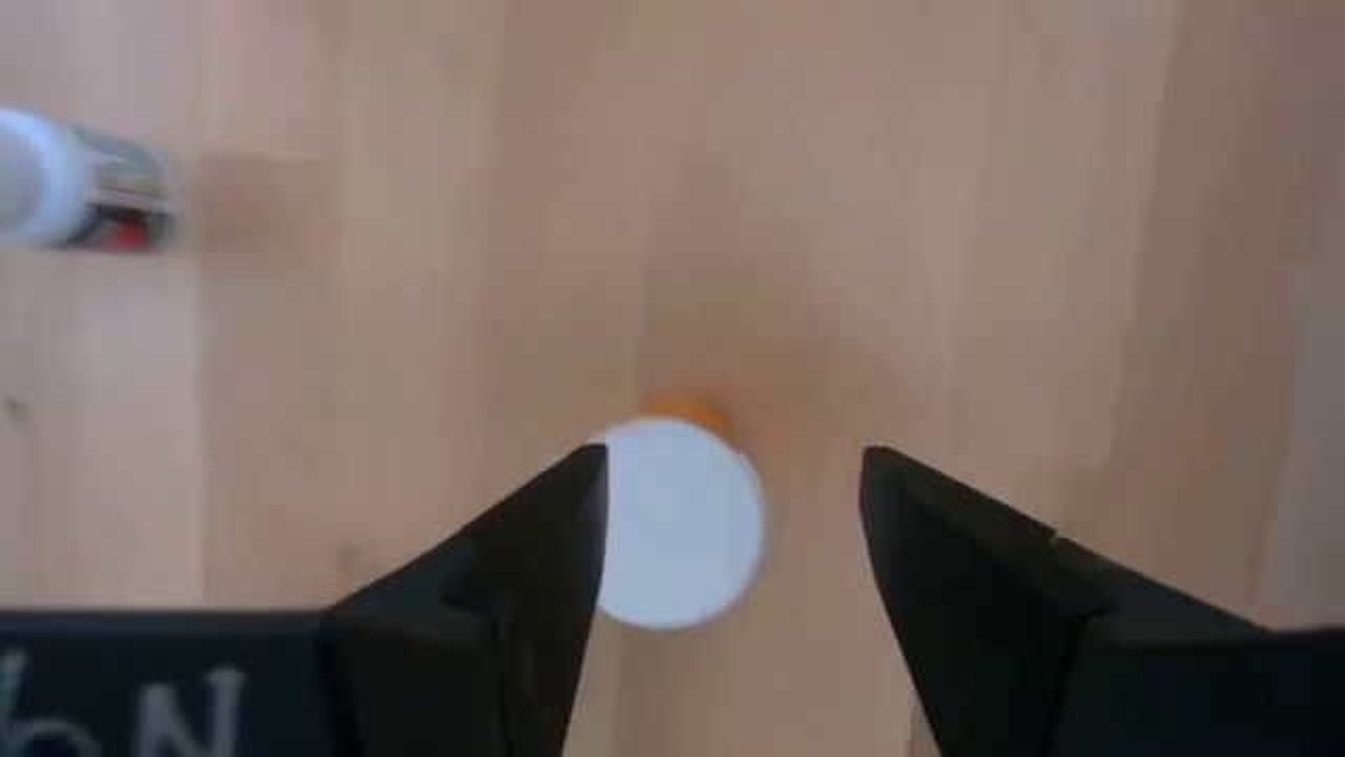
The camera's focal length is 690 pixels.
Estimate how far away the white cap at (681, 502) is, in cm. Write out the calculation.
Physical size ≈ 4.6 cm
Edges: (680, 628), (683, 422)
Size in the image = sqrt((683 - 680)^2 + (628 - 422)^2) = 206 px
Depth = focal length * physical size / size in the image = 690 * 4.6 / 206 = 15.4 cm
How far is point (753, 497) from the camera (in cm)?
14.7
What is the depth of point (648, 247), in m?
0.205
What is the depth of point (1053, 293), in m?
0.200
